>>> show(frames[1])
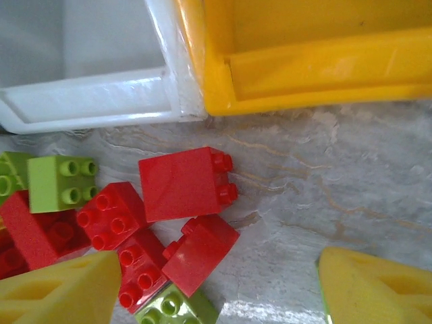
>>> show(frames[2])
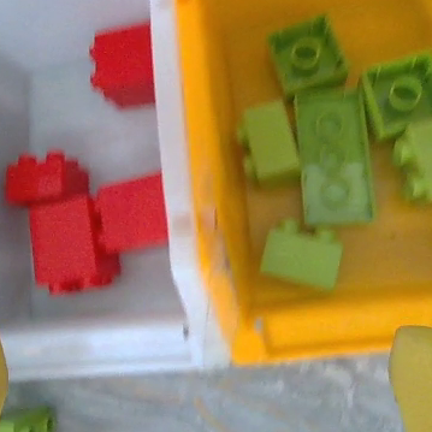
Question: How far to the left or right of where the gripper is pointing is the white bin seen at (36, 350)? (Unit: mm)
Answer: 69 mm to the left

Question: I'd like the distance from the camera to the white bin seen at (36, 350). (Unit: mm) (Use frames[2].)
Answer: 203 mm

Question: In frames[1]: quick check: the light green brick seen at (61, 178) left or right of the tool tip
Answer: left

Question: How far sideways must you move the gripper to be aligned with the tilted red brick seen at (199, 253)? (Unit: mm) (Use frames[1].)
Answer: 9 mm to the left

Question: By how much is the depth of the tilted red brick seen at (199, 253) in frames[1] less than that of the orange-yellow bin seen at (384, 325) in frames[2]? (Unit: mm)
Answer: 50 mm

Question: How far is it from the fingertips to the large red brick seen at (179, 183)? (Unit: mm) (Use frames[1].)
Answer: 47 mm

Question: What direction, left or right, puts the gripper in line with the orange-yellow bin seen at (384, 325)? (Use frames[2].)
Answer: right

